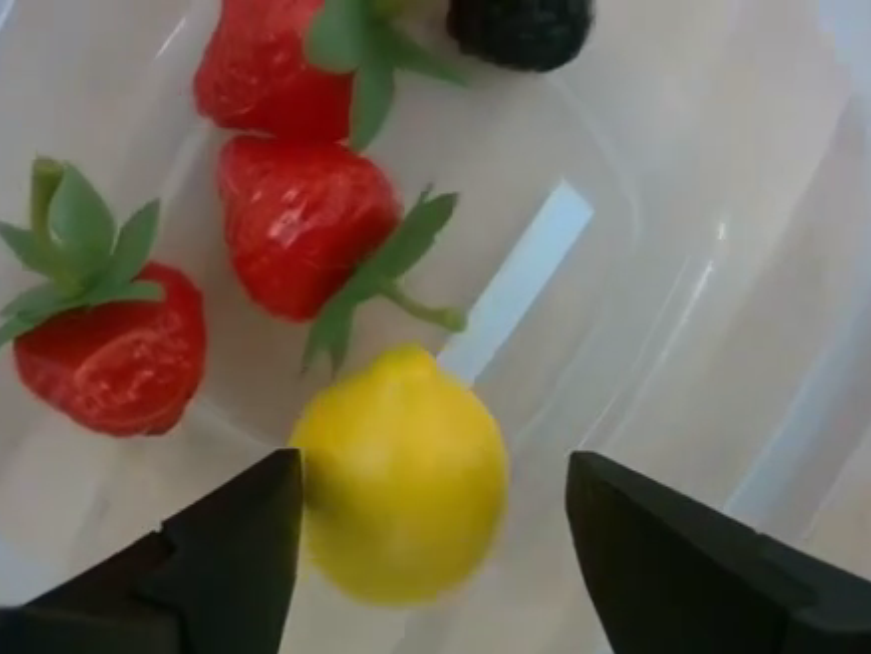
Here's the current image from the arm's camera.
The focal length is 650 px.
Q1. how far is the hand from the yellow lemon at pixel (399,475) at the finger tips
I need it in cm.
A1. The gap is 0.7 centimeters.

